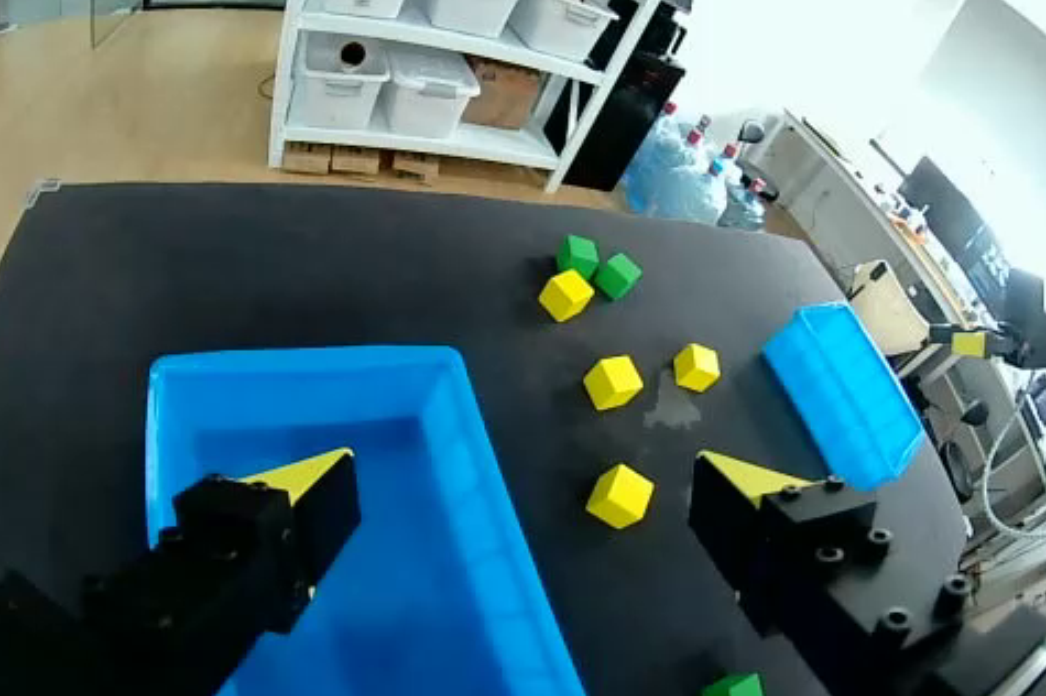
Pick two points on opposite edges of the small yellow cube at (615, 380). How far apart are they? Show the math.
Actual size ≈ 4.1 cm
Edge pixels: (589, 394), (636, 370)
Size in pixels = √((636 − 589)² + (394 − 370)²) = 53 px
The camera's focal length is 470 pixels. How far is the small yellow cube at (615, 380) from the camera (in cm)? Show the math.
Depth = focal length × actual size ÷ size in pixels = 470 × 4.1 ÷ 53 = 36.4 cm
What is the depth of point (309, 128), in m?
1.330
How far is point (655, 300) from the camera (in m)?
0.477
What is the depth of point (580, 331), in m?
0.404
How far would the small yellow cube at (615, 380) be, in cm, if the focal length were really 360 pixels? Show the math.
Depth = focal length × actual size ÷ size in pixels = 360 × 4.1 ÷ 53 = 27.8 cm
